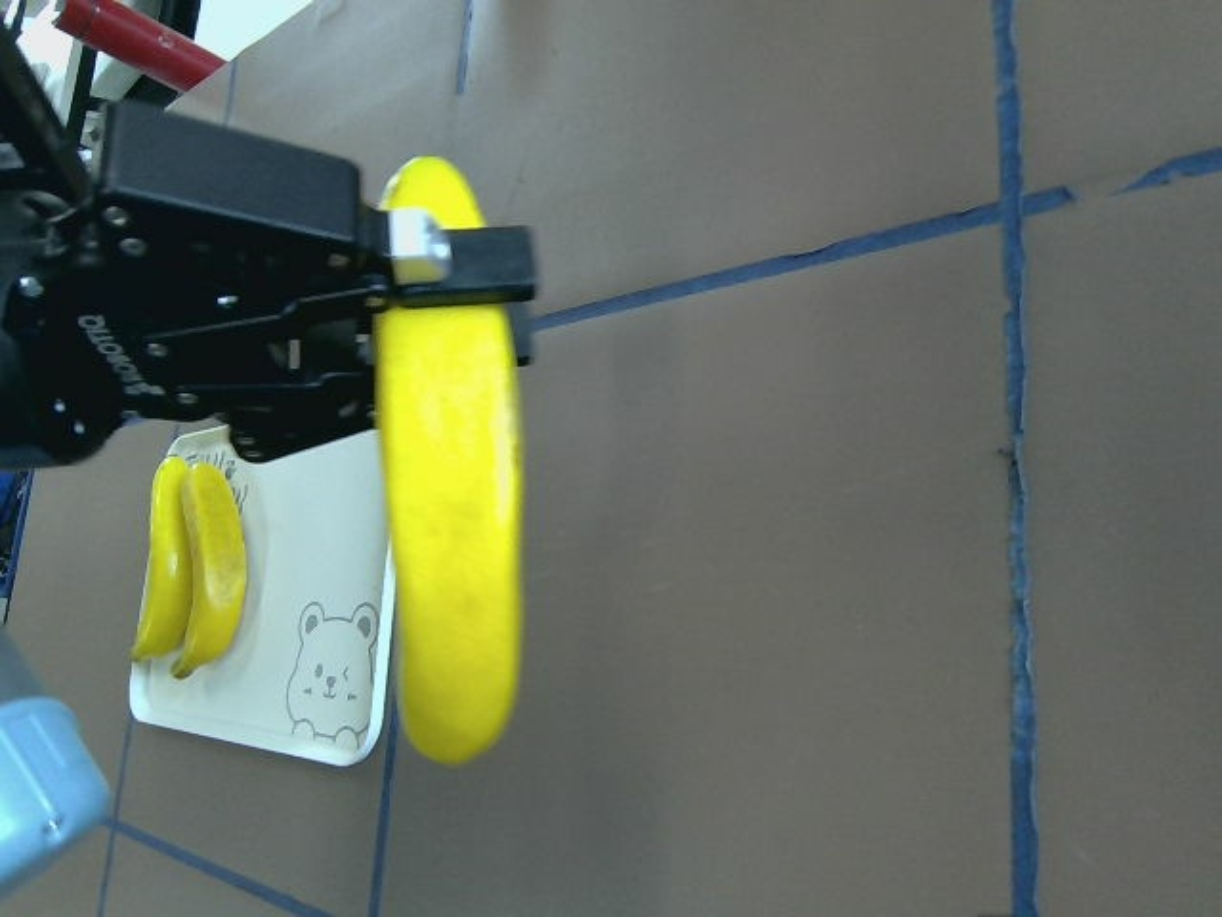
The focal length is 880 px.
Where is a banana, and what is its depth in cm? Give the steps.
Pixel: (210, 511)
Edges: (207, 661), (217, 468)
Apparent span = √((217 - 207)² + (661 - 468)²) = 193 px
Actual span ≈ 16.9 cm
Depth = focal length × actual span / apparent span = 880 × 16.9 / 193 = 77.1 cm
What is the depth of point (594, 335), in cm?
54.4
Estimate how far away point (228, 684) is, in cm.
73.8
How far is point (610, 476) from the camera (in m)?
0.51
